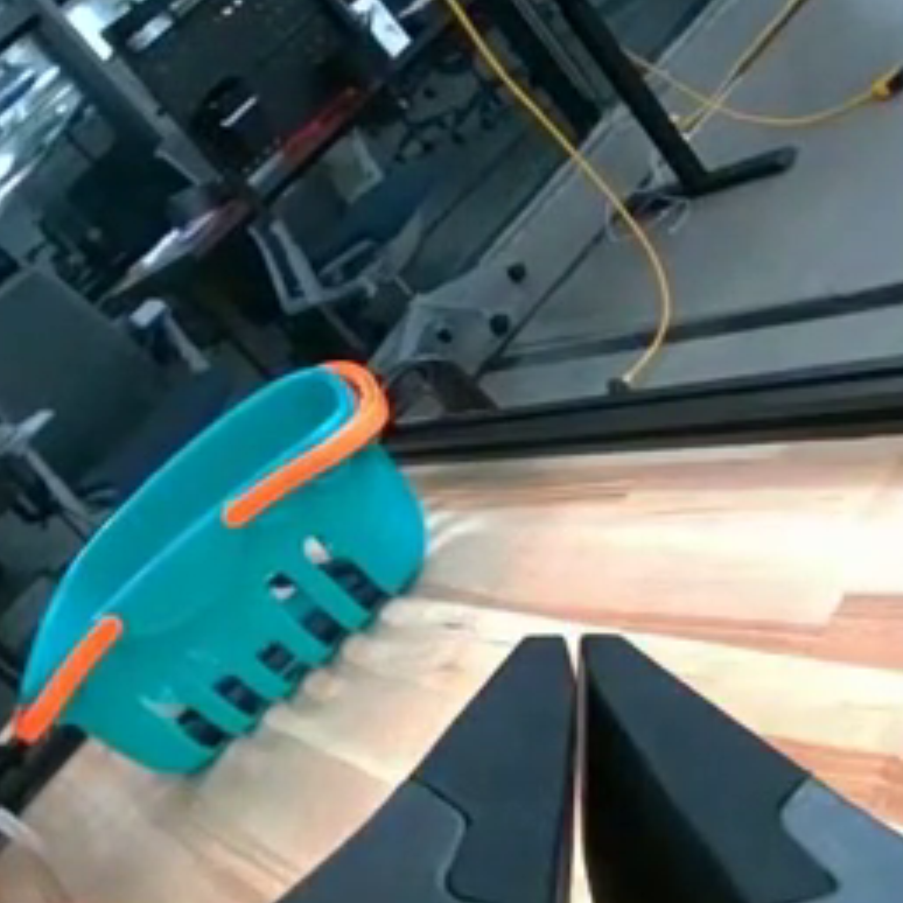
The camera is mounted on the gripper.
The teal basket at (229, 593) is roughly 200 millimetres across.
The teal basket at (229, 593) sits 534 millimetres from the camera.
